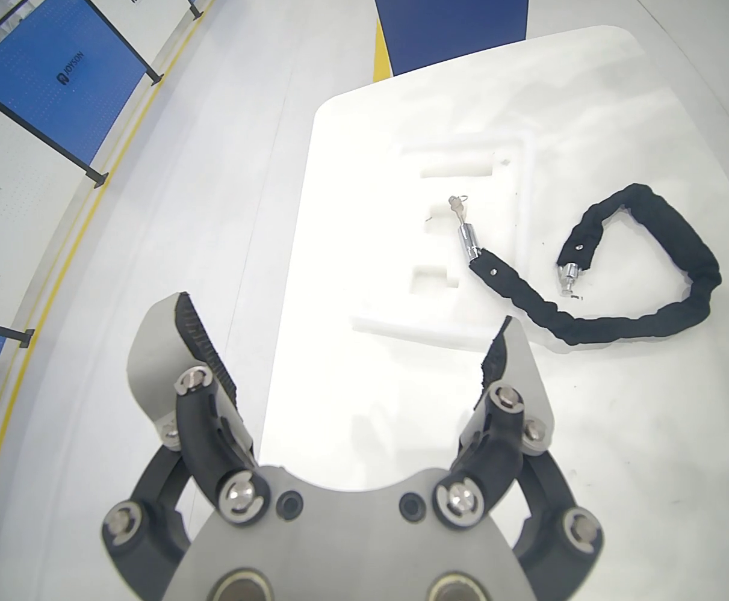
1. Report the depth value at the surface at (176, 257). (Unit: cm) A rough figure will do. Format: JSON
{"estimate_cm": 167}
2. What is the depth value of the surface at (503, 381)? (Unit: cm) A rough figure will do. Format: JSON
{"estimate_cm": 9}
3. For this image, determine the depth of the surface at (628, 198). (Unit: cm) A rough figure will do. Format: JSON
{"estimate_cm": 33}
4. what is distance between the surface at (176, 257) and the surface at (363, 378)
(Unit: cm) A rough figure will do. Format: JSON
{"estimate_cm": 176}
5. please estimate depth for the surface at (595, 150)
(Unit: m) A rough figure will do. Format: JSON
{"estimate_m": 0.39}
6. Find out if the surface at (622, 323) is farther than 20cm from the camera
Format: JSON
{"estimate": true}
